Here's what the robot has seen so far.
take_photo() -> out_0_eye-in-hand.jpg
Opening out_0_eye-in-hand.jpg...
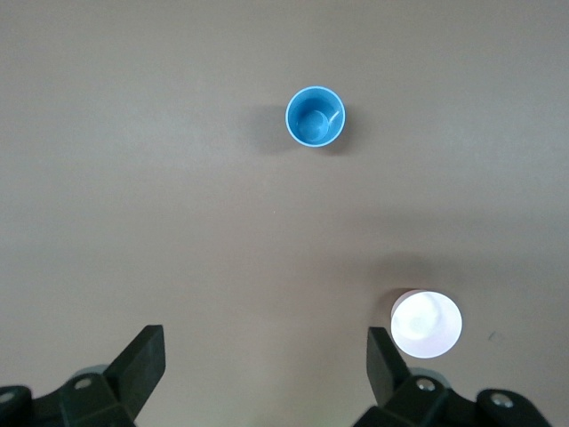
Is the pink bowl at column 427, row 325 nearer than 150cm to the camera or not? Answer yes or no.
Yes.
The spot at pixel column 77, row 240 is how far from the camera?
Approx. 62.5cm.
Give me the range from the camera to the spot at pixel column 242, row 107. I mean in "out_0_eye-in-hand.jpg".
Approx. 58.2cm.
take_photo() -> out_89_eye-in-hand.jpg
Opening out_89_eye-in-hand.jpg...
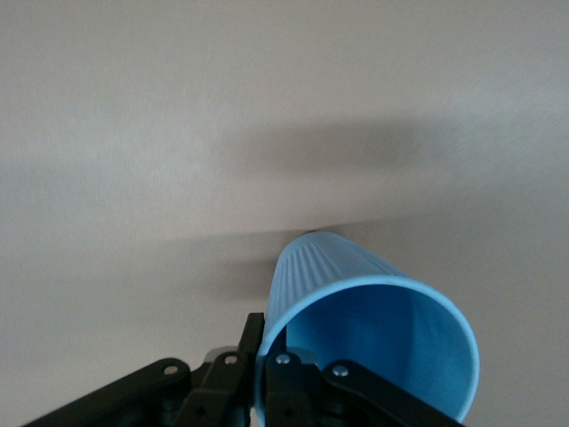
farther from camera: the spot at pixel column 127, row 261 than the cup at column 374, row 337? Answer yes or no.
Yes.
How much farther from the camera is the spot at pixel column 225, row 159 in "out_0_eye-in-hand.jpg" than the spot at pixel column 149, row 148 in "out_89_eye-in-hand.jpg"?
38.9cm.
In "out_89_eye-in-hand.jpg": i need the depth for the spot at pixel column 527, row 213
Approx. 22.2cm.
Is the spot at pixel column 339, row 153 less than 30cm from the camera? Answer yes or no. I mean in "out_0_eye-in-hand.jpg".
No.
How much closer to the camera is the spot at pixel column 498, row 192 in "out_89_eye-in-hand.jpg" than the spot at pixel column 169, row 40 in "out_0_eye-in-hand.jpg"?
35.3cm.
